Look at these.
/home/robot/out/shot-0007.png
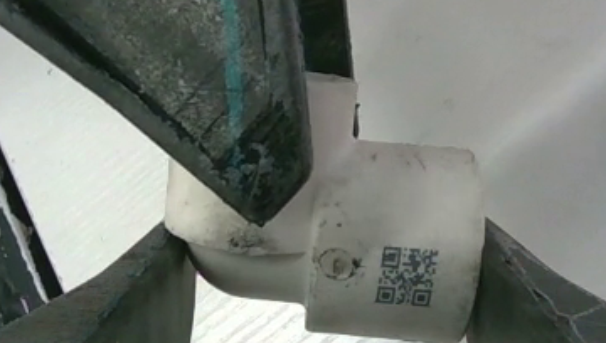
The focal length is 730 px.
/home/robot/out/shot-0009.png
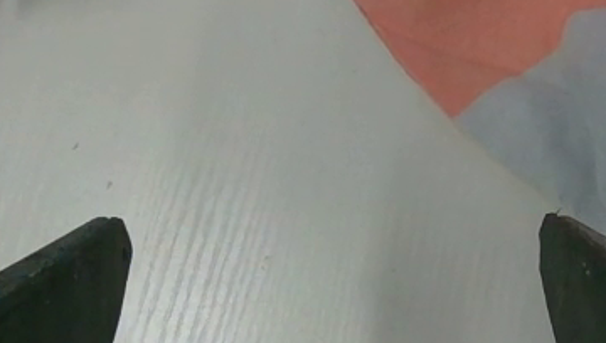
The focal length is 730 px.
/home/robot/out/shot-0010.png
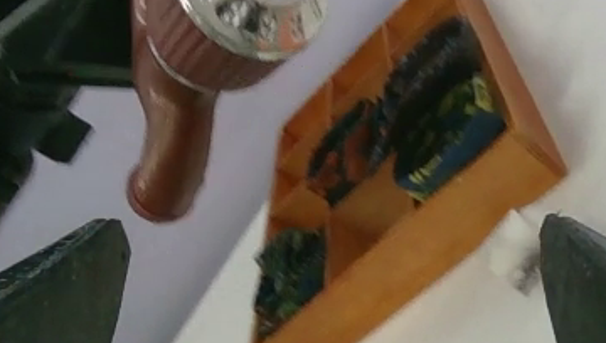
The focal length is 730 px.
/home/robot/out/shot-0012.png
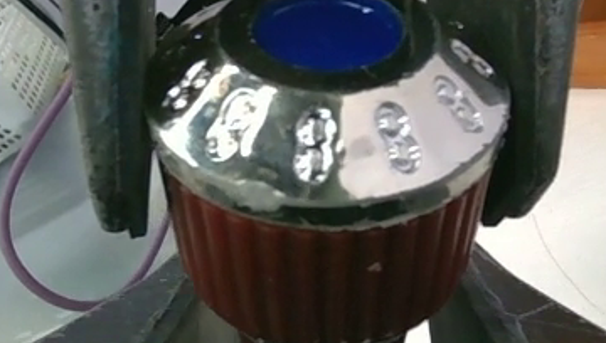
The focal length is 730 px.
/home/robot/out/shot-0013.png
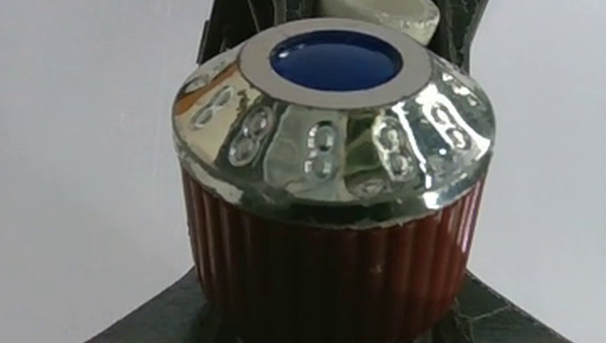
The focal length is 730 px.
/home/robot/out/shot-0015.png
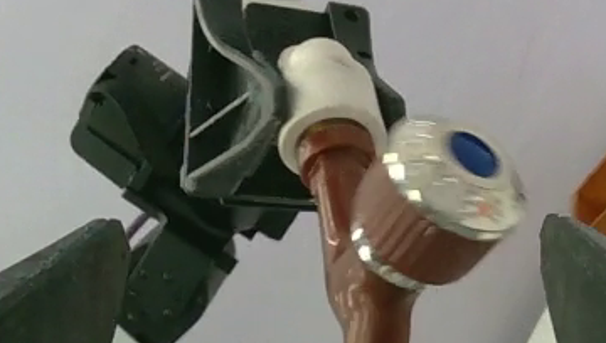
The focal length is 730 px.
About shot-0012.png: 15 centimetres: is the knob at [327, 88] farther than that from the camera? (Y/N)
N
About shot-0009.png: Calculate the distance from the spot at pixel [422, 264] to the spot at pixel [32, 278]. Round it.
16 centimetres
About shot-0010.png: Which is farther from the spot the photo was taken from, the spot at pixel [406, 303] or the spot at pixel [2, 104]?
The spot at pixel [406, 303]
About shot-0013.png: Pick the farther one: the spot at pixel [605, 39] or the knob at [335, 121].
The spot at pixel [605, 39]
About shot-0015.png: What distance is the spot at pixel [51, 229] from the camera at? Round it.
80 centimetres
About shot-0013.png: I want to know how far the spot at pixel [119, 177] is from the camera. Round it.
80 centimetres
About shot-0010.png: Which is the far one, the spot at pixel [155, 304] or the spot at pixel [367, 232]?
The spot at pixel [155, 304]
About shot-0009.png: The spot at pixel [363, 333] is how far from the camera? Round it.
25 centimetres
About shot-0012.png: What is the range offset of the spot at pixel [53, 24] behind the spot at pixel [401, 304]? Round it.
71 centimetres
